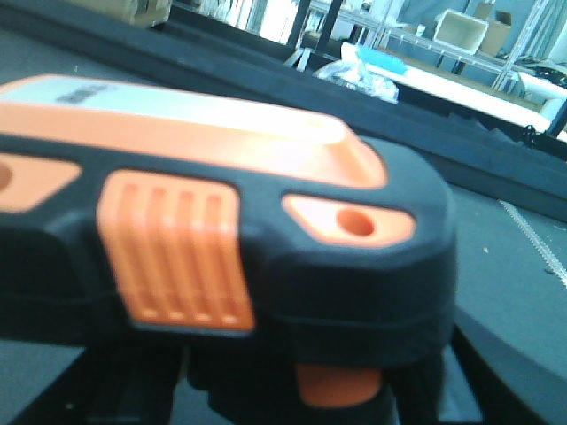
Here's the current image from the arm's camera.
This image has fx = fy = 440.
Prompt: Does the gap between the lens and the surface at (x=314, y=279) exceed 0.1 metres?
Response: No

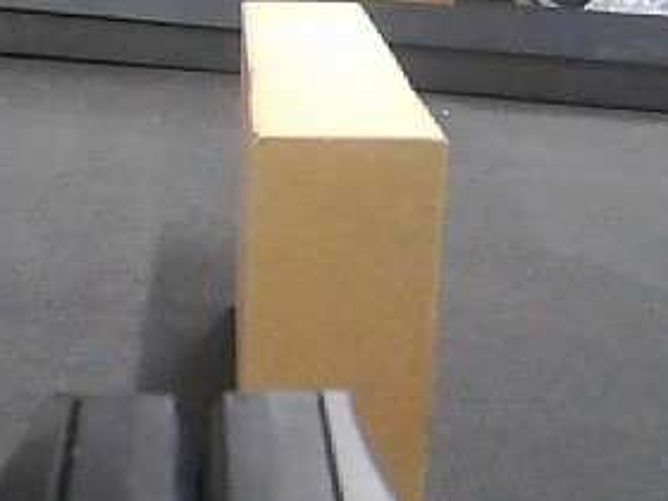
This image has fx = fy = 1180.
Prompt: Does the gap between the lens and the surface at (x=650, y=203) exceed 1 metre?
Response: No

